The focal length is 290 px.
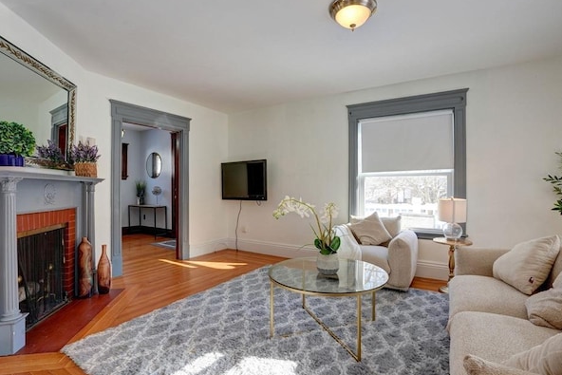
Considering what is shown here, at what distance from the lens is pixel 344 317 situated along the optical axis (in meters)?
2.49

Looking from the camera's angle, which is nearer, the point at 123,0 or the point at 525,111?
the point at 123,0

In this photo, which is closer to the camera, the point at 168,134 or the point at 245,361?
the point at 245,361

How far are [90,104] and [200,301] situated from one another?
103 inches

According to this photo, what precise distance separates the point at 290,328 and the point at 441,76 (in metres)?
3.37

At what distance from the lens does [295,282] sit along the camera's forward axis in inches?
84.4

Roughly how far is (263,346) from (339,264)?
0.91 meters

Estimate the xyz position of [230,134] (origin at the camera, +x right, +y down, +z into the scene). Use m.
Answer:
(-0.93, -0.98, 5.46)

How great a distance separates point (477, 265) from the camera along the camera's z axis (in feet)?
7.61

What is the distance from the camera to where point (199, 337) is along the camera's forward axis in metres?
2.21

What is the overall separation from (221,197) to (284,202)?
3159 millimetres

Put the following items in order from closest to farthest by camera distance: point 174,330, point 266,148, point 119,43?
point 174,330 < point 119,43 < point 266,148

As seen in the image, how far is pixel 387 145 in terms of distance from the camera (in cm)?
394

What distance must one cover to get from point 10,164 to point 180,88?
2.38 meters

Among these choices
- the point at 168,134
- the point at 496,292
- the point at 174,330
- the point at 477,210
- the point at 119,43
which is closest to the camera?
the point at 496,292

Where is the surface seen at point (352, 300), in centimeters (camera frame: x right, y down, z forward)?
(71, 111, 287)

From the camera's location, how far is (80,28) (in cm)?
255

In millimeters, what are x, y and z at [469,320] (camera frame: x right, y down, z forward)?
(1016, 716, 1553)

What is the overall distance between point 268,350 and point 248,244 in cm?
328

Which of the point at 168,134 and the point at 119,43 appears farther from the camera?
the point at 168,134

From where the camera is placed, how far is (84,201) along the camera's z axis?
3.05 metres

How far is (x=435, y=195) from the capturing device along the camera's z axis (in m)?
3.70

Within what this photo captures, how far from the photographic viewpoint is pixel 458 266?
2.41 meters
